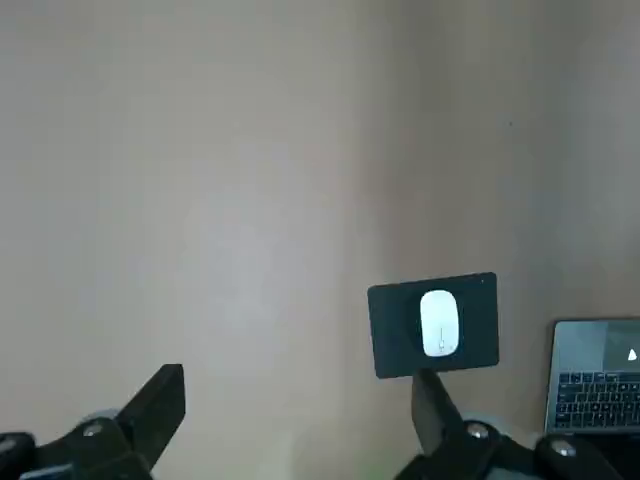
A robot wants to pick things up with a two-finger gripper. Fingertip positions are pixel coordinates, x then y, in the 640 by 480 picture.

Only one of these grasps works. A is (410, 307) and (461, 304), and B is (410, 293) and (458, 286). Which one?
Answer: A

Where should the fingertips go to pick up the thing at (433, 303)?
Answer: [[413, 323], [460, 318]]

